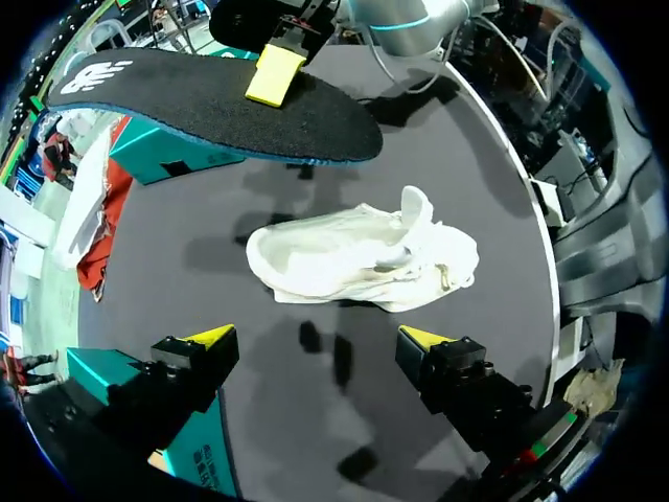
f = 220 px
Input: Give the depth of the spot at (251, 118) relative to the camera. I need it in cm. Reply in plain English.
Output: The spot at (251, 118) has a depth from the camera of 9.4 cm.
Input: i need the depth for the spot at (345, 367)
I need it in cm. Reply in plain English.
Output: The range from the camera to the spot at (345, 367) is 26.3 cm.
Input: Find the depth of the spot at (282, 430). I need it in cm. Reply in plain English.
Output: The range from the camera to the spot at (282, 430) is 23.5 cm.
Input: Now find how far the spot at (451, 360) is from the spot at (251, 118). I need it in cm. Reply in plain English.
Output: Straight-line distance, the spot at (251, 118) to the spot at (451, 360): 13.8 cm.
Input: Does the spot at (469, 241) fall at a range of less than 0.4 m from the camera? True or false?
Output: True
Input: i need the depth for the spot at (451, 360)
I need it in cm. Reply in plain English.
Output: The estimated depth of the spot at (451, 360) from the camera is 6.2 cm.
